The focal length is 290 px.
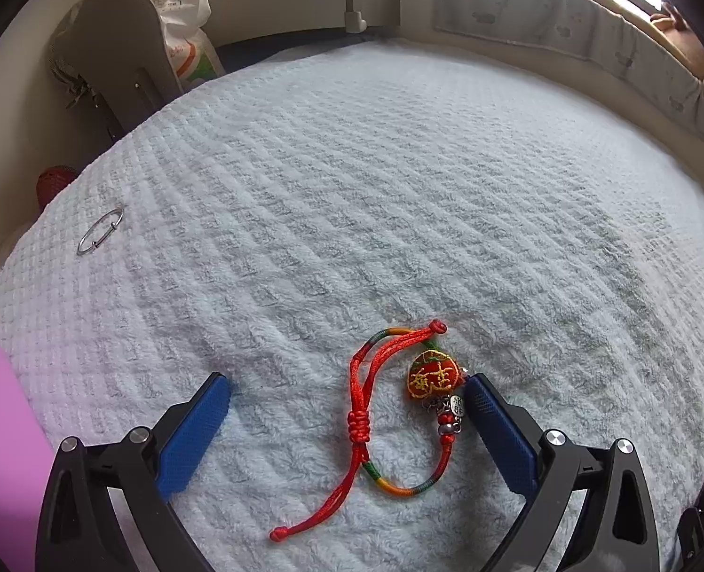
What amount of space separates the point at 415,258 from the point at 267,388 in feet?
0.288

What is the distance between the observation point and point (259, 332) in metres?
0.114

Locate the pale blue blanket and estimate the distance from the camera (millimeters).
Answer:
(394, 190), 166 millimeters

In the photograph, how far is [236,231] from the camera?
149 millimetres

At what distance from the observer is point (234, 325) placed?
116 mm

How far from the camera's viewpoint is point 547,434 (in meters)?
0.061

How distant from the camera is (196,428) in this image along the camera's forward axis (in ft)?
0.243

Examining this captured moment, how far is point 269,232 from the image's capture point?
0.147 m

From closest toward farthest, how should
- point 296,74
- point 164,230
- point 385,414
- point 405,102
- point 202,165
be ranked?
point 385,414 < point 164,230 < point 202,165 < point 405,102 < point 296,74

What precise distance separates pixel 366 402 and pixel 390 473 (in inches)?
1.08

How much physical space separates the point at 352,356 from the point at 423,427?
0.037 metres

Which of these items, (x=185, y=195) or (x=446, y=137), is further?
(x=446, y=137)

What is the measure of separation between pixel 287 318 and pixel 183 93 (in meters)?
0.645

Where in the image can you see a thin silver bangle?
[98, 231]

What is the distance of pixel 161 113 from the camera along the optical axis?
0.310 m

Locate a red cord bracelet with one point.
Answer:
(361,420)

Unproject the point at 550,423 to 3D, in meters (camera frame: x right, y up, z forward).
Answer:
(0.081, -0.054, 0.086)

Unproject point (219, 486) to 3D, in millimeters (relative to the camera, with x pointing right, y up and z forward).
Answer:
(-48, -72, 77)

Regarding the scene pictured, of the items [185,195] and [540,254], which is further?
[185,195]

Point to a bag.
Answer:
(187, 50)

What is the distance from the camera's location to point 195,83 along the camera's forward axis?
0.464 meters
